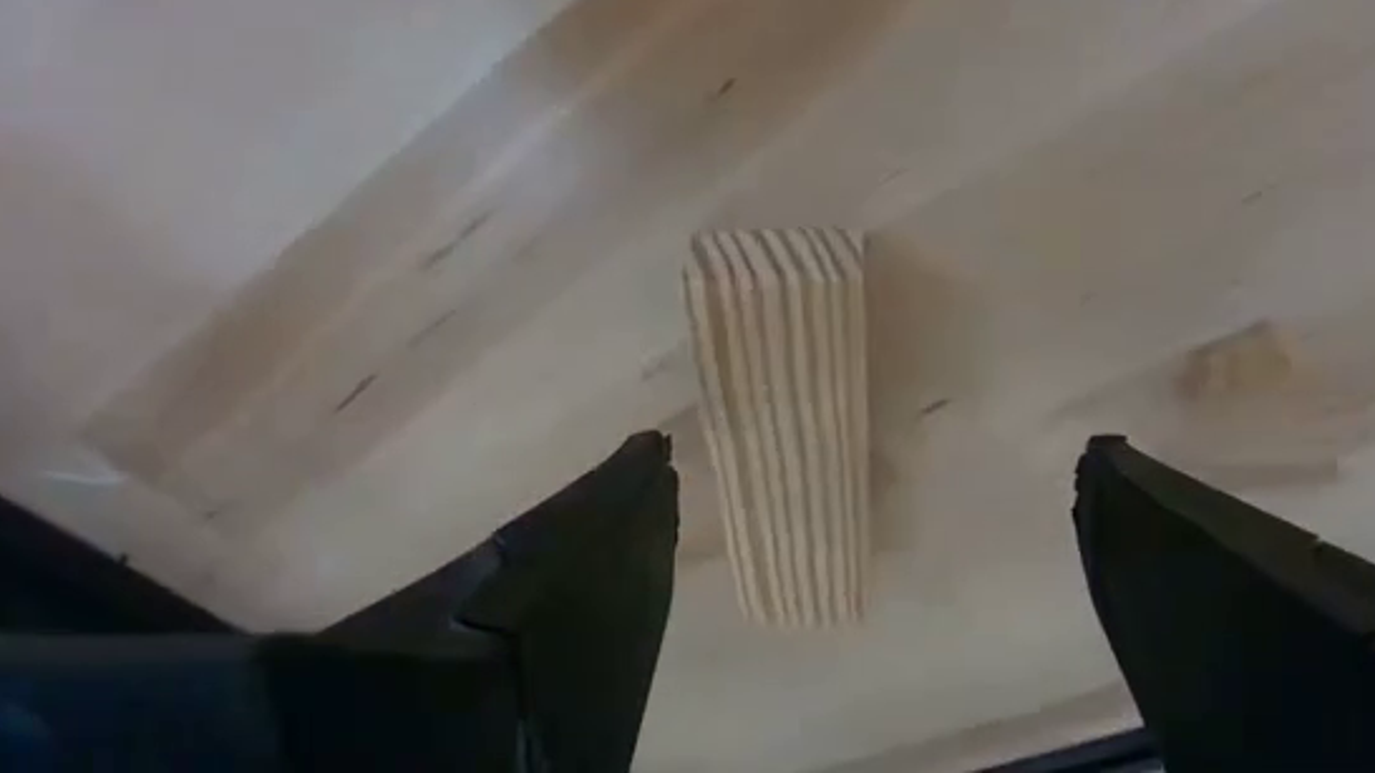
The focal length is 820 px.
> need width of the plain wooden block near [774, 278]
2.4 centimetres
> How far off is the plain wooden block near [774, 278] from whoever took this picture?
10.5 centimetres
